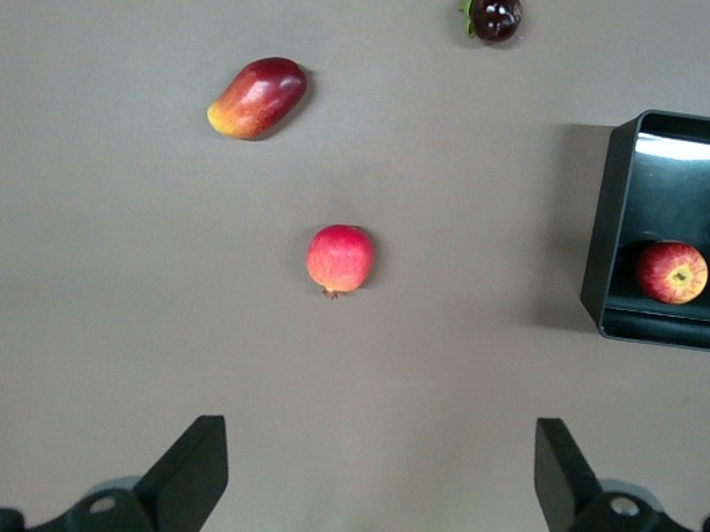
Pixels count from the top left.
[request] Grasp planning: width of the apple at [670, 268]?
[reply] Roughly 76 millimeters
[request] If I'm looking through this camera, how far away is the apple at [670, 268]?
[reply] Roughly 583 millimeters
